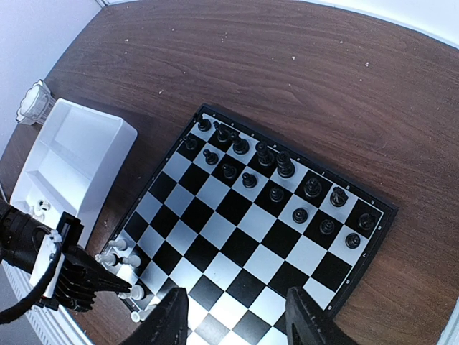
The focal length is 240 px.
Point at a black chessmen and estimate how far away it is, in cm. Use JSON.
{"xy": [285, 168], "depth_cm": 25.6}
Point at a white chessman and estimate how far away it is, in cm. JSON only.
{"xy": [138, 292], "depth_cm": 25.6}
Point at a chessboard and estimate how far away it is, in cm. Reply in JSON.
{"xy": [239, 219], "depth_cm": 26.1}
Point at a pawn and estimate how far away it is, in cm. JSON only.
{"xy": [211, 156], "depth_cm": 29.2}
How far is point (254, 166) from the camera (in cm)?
27.6
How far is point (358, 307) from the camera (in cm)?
20.6
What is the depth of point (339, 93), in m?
0.295
